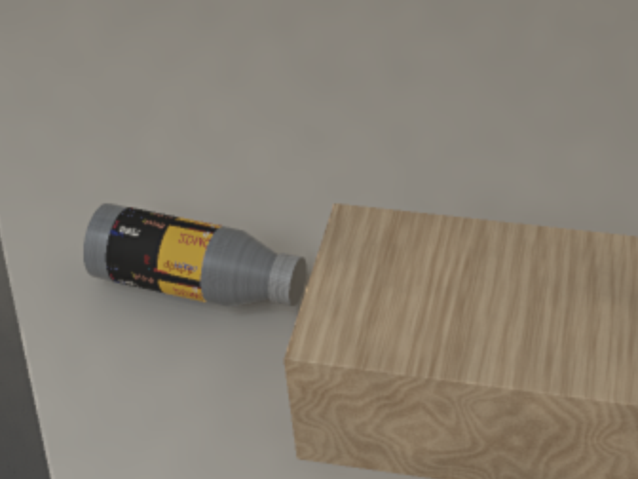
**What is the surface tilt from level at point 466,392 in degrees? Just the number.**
89

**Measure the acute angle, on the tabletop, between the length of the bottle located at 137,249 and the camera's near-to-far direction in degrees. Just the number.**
67

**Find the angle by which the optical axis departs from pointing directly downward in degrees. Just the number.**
46

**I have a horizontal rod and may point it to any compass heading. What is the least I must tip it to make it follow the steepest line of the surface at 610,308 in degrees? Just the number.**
0

